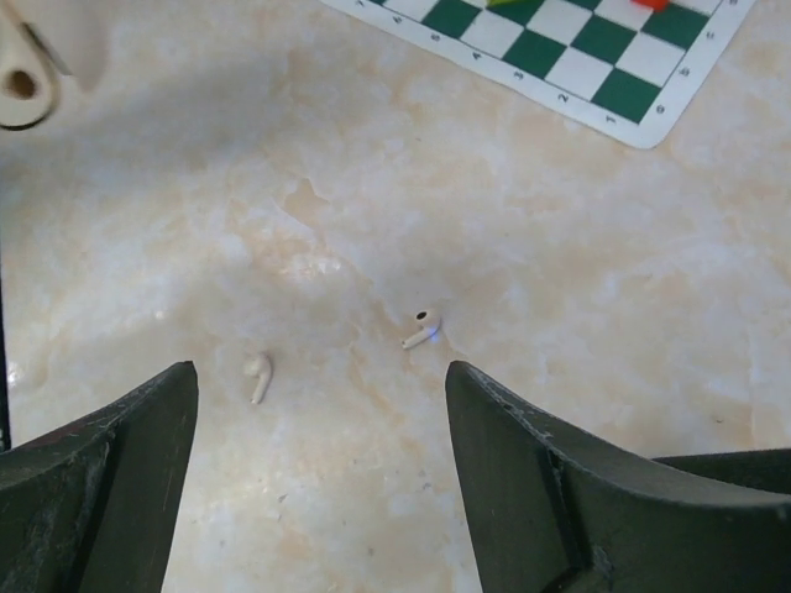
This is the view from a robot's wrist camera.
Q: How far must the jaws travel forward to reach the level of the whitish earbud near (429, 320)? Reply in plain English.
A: The whitish earbud near (429, 320) lies ahead of the gripper tips, along the gripper axis, by 5.0 inches.
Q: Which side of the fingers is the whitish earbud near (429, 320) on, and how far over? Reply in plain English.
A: The sideways correction needed to align the end effector with the whitish earbud near (429, 320) is 2.5 inches to the right.
